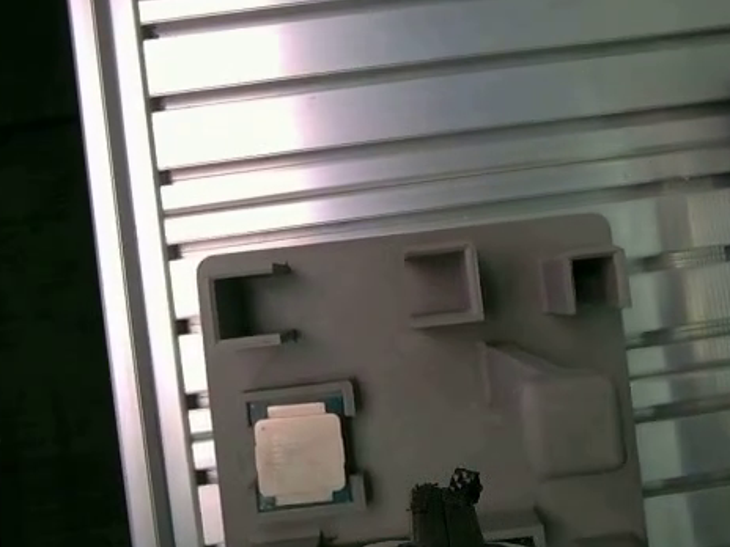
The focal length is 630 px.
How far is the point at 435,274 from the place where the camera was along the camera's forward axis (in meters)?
0.323

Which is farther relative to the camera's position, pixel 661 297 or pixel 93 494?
pixel 93 494

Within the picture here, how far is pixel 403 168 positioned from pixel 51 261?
1049mm

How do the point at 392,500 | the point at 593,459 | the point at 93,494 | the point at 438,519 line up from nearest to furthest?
the point at 438,519, the point at 593,459, the point at 392,500, the point at 93,494

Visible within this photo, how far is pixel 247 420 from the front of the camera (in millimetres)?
313

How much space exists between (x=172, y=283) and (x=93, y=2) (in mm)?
157

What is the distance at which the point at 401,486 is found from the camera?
0.322 meters

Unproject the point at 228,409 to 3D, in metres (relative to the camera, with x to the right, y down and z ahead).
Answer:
(-0.070, 0.070, 0.327)

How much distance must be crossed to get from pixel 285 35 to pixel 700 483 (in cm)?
32.8

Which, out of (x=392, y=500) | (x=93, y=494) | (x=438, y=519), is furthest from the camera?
(x=93, y=494)

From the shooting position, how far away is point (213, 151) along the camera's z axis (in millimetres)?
337

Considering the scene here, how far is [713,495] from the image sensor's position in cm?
32.1

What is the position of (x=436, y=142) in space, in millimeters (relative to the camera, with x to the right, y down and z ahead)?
(39, -70, 332)

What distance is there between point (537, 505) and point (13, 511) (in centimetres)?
117.7

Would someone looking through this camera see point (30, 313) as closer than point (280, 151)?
No

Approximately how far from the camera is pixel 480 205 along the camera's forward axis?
0.331 meters

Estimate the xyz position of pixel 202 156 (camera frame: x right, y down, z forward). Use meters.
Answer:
(-0.086, -0.062, 0.337)

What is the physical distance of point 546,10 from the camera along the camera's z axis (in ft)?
1.080

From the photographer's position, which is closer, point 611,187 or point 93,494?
point 611,187

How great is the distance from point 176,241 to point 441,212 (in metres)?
0.141

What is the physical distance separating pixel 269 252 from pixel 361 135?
0.078 meters

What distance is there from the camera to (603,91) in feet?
1.074

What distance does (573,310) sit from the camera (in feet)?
0.922
